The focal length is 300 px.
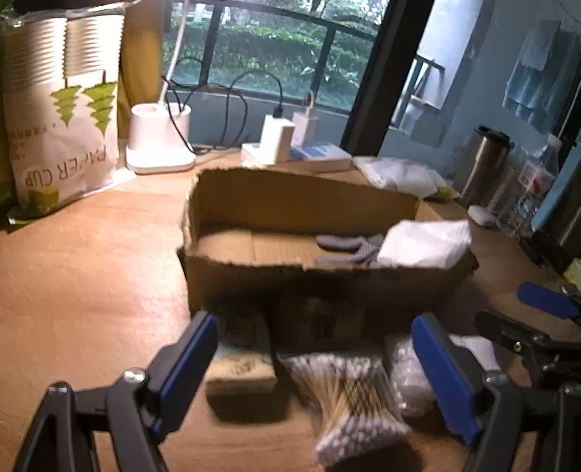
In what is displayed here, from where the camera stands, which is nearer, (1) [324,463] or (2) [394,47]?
(1) [324,463]

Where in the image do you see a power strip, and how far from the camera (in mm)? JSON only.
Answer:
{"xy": [300, 152], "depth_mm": 472}

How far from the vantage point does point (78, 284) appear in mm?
205

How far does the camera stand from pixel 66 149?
23.6 cm

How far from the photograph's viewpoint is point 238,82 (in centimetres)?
54.2

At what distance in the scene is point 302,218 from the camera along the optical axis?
1.062ft

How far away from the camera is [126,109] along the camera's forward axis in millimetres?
397

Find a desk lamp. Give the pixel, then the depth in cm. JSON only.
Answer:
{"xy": [161, 142], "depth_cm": 38.2}

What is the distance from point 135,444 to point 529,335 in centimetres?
18.7

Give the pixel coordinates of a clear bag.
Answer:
[403, 377]

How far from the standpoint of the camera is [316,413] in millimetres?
178

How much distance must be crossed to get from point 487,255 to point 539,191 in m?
0.189

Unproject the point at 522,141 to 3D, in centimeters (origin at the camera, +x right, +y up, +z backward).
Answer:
(147.6, 61.9, -139.3)

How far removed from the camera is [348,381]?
0.556ft

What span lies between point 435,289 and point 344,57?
0.534m

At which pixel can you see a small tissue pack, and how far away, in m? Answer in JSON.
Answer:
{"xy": [242, 373], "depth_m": 0.167}

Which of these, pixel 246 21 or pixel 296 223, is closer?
pixel 296 223

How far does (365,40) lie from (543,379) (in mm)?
665

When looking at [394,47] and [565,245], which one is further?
[565,245]

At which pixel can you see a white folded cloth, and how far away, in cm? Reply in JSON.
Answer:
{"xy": [428, 242], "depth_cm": 25.1}

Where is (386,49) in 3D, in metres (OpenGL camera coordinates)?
(0.193, 0.389, -0.504)

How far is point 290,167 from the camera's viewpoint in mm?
439

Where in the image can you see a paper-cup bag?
(62, 106)
